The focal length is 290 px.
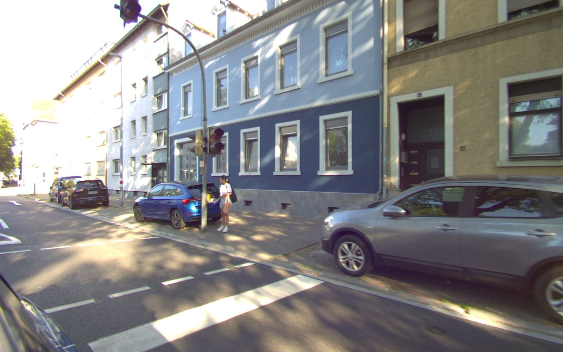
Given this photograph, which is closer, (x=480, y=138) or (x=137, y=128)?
(x=480, y=138)

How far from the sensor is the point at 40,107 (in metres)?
56.7

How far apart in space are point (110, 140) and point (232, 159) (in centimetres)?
1720

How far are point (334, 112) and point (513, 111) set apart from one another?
501 centimetres

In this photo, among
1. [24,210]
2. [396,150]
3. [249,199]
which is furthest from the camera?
[24,210]

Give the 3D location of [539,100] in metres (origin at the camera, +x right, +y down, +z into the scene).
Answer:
(6.14, -1.69, 6.85)

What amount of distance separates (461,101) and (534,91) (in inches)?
57.3

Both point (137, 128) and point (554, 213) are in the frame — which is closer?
point (554, 213)

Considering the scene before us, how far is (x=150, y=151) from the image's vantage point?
20.2 metres

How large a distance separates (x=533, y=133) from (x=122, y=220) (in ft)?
44.9

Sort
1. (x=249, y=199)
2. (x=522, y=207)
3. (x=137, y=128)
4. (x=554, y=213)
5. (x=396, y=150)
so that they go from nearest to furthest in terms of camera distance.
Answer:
1. (x=554, y=213)
2. (x=522, y=207)
3. (x=396, y=150)
4. (x=249, y=199)
5. (x=137, y=128)

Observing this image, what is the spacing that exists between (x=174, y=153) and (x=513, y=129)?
16.2 metres

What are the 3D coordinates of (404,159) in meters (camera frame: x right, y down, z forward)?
(3.92, -0.46, 8.98)

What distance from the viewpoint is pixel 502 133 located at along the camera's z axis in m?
7.10

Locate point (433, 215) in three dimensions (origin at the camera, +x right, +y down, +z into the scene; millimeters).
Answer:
(2103, 531, 3934)

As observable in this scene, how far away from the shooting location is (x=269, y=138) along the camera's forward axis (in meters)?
12.5

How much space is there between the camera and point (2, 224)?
1006cm

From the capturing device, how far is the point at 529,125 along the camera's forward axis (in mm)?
6986

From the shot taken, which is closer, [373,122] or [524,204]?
[524,204]

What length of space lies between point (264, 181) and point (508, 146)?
8.33 m

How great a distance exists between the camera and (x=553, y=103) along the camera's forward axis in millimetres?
6685

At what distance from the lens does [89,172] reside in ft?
99.4

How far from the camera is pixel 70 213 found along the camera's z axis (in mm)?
14595
